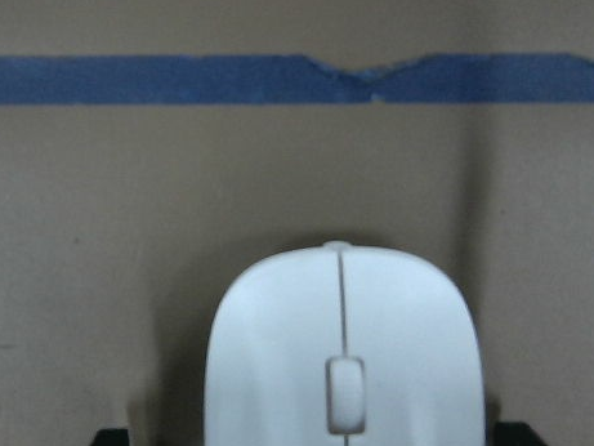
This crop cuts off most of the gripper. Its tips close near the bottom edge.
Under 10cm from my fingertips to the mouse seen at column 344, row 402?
yes
